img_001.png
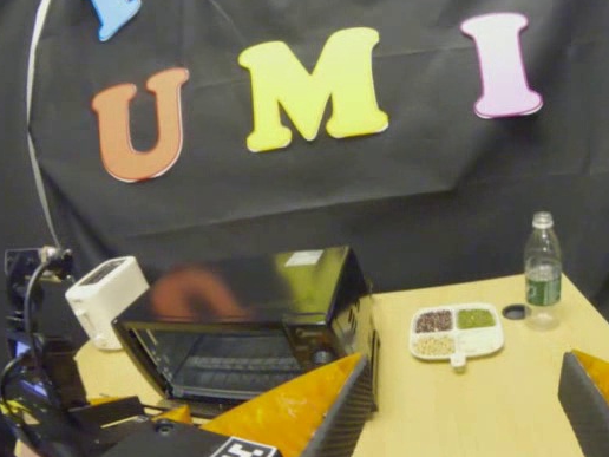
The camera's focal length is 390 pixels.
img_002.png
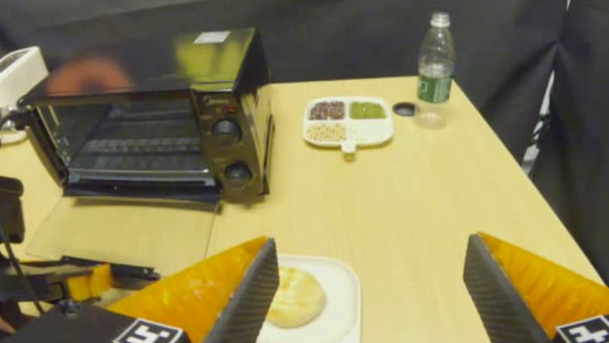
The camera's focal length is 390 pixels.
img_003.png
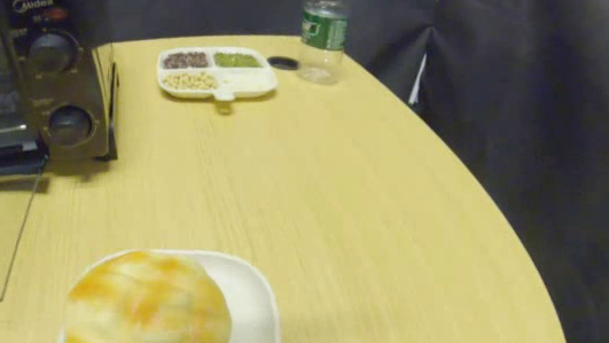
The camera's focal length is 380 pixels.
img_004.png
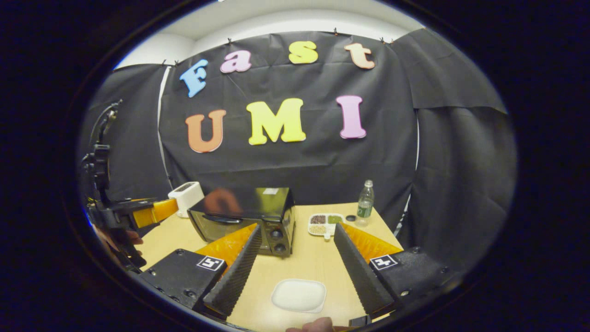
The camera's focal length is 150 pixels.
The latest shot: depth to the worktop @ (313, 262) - 38.9 centimeters.
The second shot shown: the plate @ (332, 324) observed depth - 37.4 centimeters.
